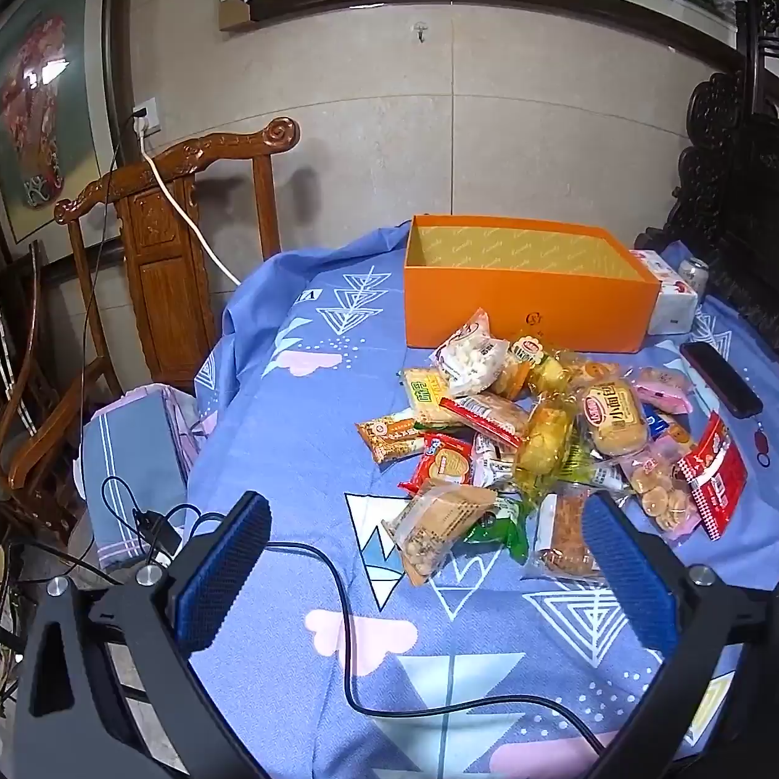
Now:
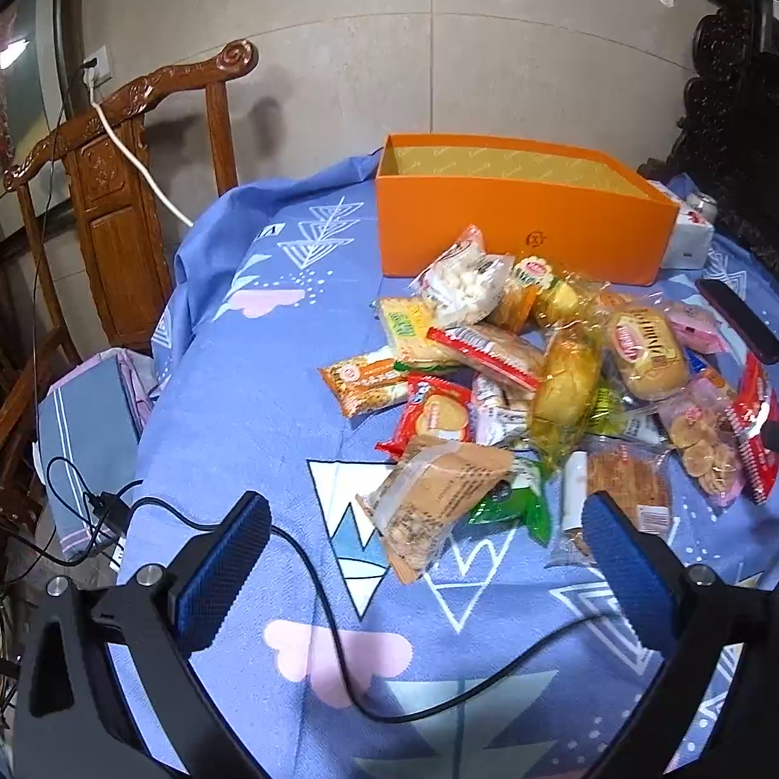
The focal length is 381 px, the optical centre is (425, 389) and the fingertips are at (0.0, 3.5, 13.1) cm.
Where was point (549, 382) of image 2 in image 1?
[528, 442]
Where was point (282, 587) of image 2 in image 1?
[321, 586]
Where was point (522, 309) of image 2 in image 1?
[518, 380]
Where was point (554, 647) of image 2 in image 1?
[523, 636]
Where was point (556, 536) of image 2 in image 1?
[531, 556]
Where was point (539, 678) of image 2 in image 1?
[510, 657]
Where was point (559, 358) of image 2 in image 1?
[537, 424]
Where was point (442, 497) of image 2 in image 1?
[445, 521]
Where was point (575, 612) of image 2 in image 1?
[540, 611]
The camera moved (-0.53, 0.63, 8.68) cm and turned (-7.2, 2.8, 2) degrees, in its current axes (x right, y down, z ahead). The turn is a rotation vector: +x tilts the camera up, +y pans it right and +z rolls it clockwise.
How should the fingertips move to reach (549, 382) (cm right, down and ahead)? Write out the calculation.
Same point in image 1: (528, 442)
Lens distortion: small
Corrected for the turn = (528, 442) rotated by (7.2, -2.8, -2) degrees = (508, 390)
Disparity in x = 508 - 549 = -41 px
Pixels from centre = 508 - 425 = 83 px
Depth = (focal length · move right - pixels from centre · move ahead) / disparity = (381 · (-0.53) - 83 · 8.68) / (-41) = (-201.93 - 720.44) / (-41) = -922.37 / (-41) = 22.5 cm
Right of the camera ≈ 7.6 cm
Down from the camera ≈ -0.4 cm
Offset = (right, down, depth) - fingertips = (7.6, -0.4, 22.5) - (0.0, 3.5, 13.1) = (7.6, -3.9, 9.4) cm
Between the fingers? no
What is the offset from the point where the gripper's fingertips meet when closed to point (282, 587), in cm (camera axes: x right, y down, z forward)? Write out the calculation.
Same point in image 1: (321, 586)
Lens distortion: noticeable, but triangulation still works here
Corrected for the turn = (321, 586) rotated by (7.2, -2.8, -2) degrees = (313, 535)
Disparity in y = 535 - 587 = -52 px
Pixels from centre = 535 - 389 = 146 px
Depth = (focal length · move down - pixels from centre · move ahead) / disparity = (381 · 0.63 - 146 · 8.68) / (-52) = (240.03 - 1267.28) / (-52) = -1027.25 / (-52) = 19.8 cm
Right of the camera ≈ -8.8 cm
Down from the camera ≈ 12.1 cm
Offset = (right, down, depth) - fingertips = (-8.8, 12.1, 19.8) - (0.0, 3.5, 13.1) = (-8.8, 8.6, 6.7) cm
Between the fingers? no
